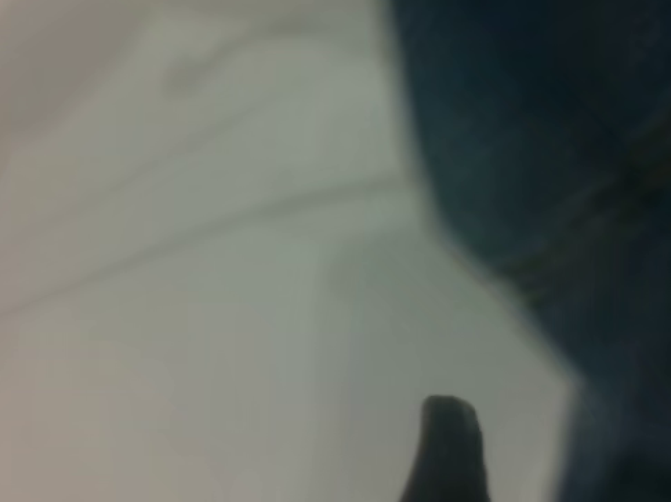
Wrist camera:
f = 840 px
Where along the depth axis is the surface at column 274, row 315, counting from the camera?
31.3 cm.

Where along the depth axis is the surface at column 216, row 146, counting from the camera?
33.4 cm.

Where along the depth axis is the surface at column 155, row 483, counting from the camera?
32.1 cm.

